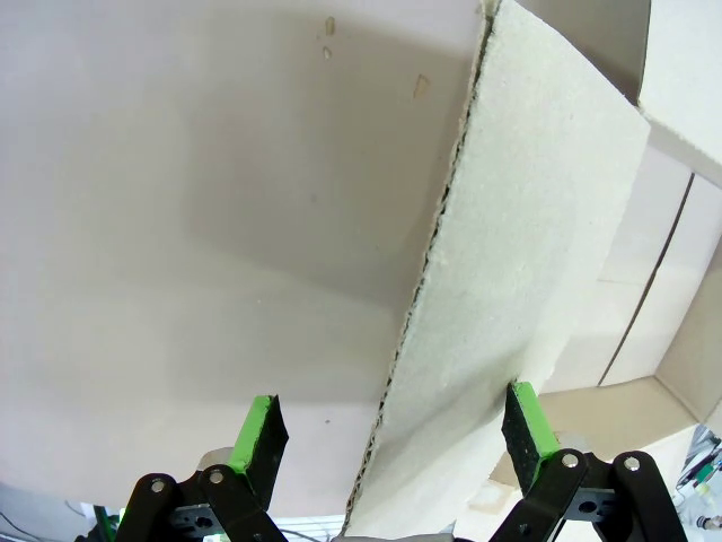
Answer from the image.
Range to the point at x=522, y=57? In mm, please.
77 mm

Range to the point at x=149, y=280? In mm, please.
220 mm

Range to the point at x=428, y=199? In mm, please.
236 mm

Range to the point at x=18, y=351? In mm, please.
216 mm

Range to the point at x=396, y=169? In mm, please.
224 mm

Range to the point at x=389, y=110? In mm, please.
206 mm

